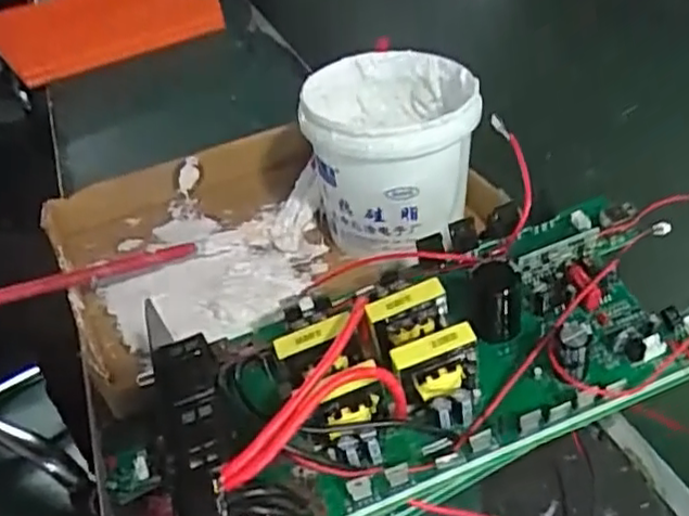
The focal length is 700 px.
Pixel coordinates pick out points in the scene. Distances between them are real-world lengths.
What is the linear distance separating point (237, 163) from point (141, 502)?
1.065ft

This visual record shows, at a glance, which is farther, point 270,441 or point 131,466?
point 131,466

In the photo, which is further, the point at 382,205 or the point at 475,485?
the point at 382,205

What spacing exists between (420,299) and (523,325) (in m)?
0.062

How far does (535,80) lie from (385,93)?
12.7 cm

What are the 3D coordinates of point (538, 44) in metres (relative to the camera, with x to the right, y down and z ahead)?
(0.150, -0.165, 0.531)

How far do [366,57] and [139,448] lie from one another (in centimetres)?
32.2

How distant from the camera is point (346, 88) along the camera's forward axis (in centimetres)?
55.0

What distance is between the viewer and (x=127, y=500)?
0.392 m

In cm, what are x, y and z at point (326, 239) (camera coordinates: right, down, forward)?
(-1.4, -1.5, 54.5)

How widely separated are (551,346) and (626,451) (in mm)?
99

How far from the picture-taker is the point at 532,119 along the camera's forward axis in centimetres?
62.8

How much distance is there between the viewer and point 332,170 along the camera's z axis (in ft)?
1.580

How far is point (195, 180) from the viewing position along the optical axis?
2.028 feet

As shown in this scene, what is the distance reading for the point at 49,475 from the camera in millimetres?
1228

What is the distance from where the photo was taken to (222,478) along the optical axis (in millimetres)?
298

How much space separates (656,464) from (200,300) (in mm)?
312

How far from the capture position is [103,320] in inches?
20.05

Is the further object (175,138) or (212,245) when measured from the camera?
(175,138)

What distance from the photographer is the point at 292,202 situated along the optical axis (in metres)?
0.558

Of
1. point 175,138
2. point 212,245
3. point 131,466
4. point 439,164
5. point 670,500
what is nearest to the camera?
point 670,500

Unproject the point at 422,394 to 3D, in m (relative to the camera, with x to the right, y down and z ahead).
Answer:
(0.037, 0.065, 0.333)

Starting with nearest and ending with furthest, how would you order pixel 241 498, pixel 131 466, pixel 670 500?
1. pixel 241 498
2. pixel 670 500
3. pixel 131 466
